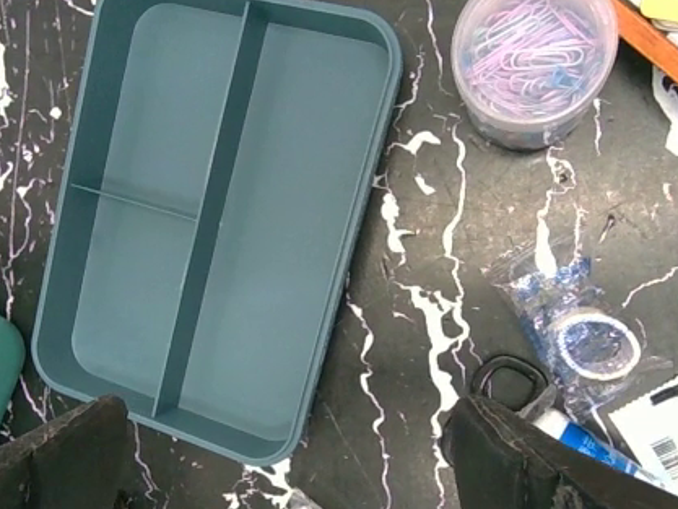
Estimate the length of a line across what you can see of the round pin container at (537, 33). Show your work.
True size ≈ 5.9 cm
Edge pixels: (463, 8), (596, 94)
Size in the image = sqrt((596 - 463)^2 + (94 - 8)^2) = 158 px
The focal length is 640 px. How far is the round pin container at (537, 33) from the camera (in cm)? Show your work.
Distance from the camera = focal length * true size / size in the image = 640 * 5.9 / 158 = 23.9 cm
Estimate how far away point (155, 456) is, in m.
0.360
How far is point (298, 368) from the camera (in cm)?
32.8
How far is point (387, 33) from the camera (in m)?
0.272
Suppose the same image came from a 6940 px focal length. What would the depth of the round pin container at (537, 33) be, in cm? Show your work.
Distance from the camera = focal length * true size / size in the image = 6940 * 5.9 / 158 = 259.2 cm
